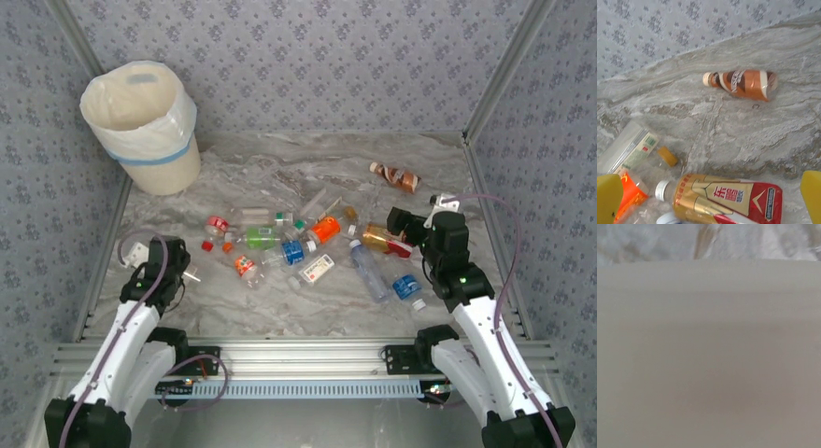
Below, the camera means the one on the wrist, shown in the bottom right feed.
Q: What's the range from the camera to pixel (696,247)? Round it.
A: 20 centimeters
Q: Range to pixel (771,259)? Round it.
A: 22 centimeters
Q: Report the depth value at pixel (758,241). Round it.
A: 22 centimeters
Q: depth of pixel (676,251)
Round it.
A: 19 centimeters
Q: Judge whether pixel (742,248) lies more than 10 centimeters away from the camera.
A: yes
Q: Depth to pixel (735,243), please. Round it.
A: 21 centimeters
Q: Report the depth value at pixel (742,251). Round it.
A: 21 centimeters
